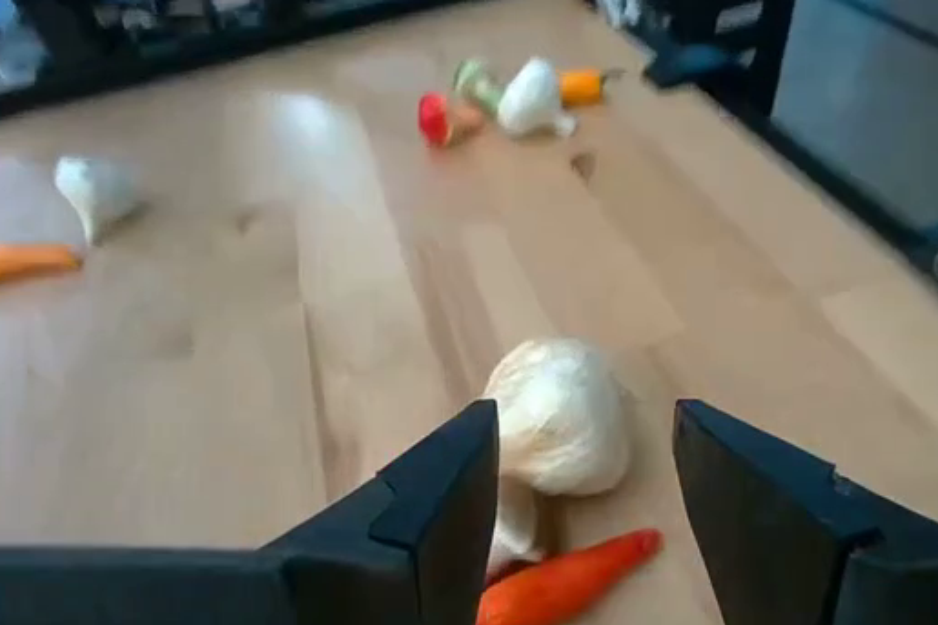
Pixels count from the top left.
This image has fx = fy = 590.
[request] How far forward, along the gripper's axis, is the bulb at pixel (558, 418) from the tips of the jaws? Tell me briefly.
[reply] Roughly 41 mm ahead of the tips.
[request] My fingers vs the bulb at pixel (558, 418): how far apart, left to right? Answer in a sentence.
[reply] It comes to 4 mm to the left.
